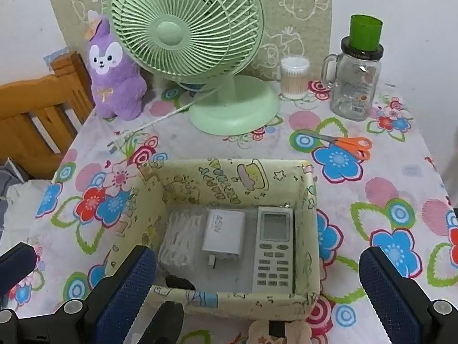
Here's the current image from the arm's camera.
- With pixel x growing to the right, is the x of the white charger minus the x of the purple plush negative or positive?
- Positive
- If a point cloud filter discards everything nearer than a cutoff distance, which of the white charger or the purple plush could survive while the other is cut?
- The purple plush
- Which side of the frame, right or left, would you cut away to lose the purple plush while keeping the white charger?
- Left
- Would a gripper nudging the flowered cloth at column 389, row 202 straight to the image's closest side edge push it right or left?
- Right
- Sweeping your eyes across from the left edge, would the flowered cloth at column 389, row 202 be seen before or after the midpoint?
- After
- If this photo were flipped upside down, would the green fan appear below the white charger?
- Yes
